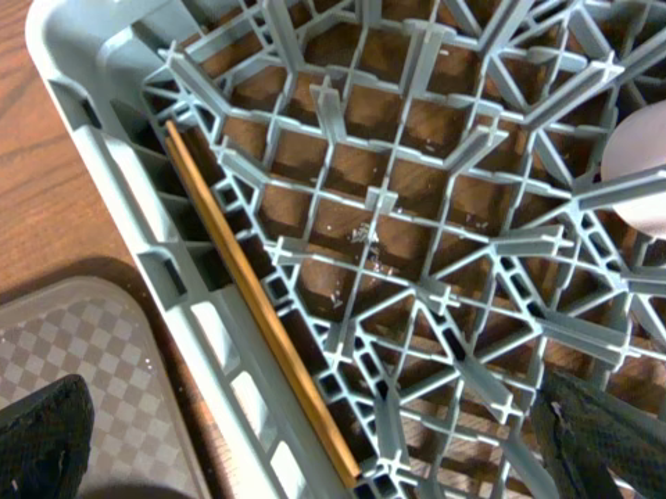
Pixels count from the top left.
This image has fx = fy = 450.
Where along the depth axis is the wooden chopstick, counting from the camera? Round it.
=> 27cm
If you want to line up with the wooden chopstick, is it a left or a right move?
=> Left
